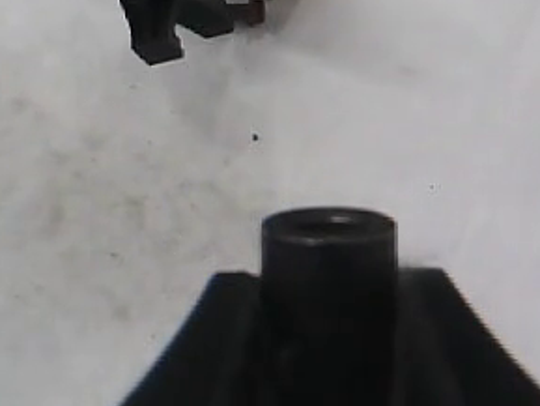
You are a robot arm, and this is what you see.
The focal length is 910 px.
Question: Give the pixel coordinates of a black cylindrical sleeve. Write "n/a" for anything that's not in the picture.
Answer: [326, 377]

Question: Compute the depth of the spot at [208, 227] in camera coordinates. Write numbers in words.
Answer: Fifty-two centimetres

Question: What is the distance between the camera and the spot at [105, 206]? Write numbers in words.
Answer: Fifty-two centimetres

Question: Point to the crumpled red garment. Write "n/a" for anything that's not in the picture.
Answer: n/a

